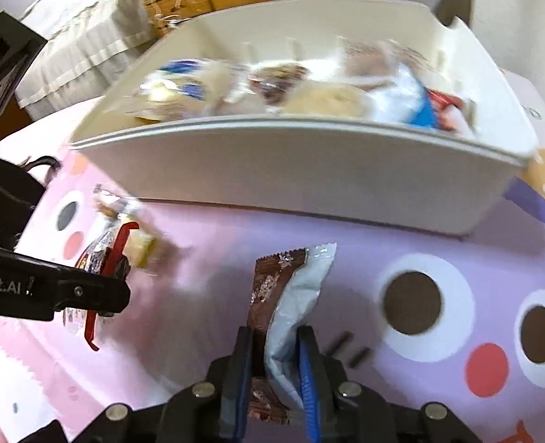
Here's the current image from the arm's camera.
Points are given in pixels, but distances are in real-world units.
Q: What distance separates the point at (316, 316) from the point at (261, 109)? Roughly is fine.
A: 0.15 metres
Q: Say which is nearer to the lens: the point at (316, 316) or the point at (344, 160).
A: the point at (344, 160)
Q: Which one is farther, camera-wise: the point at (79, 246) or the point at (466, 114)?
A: the point at (79, 246)
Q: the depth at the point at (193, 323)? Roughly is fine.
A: 0.17 metres
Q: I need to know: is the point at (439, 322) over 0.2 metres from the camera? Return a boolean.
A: false
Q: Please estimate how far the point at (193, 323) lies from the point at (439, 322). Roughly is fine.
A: 0.16 metres
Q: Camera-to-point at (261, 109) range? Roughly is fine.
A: 0.21 metres
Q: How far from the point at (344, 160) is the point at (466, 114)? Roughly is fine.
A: 0.12 metres
